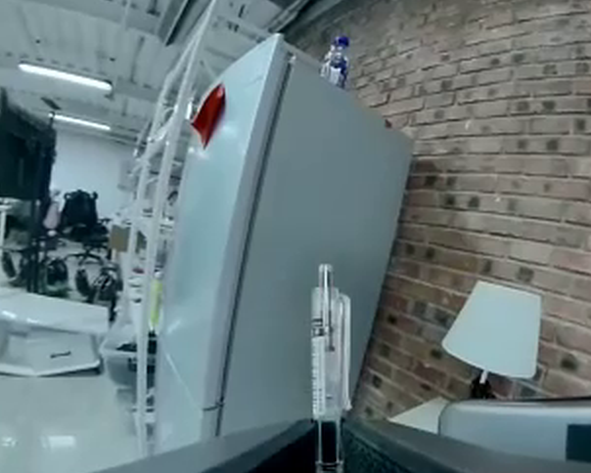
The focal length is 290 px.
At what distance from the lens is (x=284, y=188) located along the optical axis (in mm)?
651

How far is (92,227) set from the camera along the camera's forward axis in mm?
4309

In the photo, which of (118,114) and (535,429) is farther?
(118,114)

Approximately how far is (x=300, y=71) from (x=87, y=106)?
4.830 meters

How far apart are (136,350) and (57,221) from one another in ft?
13.576

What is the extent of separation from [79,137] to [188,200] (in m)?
4.714

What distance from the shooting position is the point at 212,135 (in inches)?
29.98

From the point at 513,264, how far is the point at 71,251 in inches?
210.44

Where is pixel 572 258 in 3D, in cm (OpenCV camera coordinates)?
(64.4, 3.4, 52.5)

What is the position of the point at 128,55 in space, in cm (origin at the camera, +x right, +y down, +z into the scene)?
(-197.0, -215.4, 306.2)

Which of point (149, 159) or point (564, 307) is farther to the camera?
point (149, 159)

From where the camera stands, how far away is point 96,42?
108.32 inches

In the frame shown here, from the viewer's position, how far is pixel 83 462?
2.982ft

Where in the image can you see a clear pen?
[325, 364]

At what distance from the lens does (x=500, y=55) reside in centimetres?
74.1

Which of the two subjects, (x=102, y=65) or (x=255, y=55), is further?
(x=102, y=65)

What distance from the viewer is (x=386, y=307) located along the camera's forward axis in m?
0.947

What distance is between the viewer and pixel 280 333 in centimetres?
69.3
